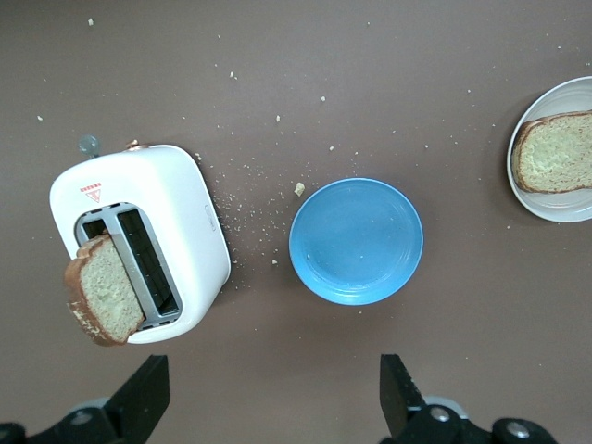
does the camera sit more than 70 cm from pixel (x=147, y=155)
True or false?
False.

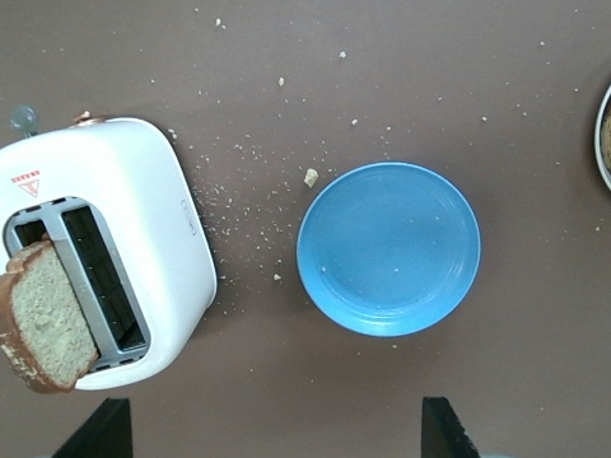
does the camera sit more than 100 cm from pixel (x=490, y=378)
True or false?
False.

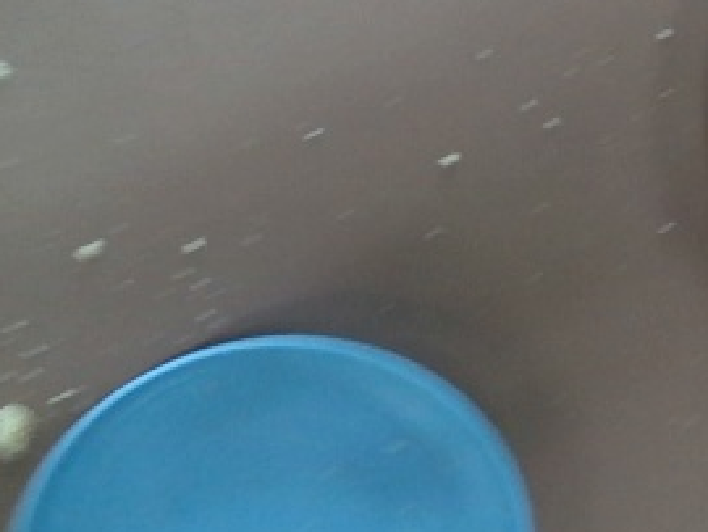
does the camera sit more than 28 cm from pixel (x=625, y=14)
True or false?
True.

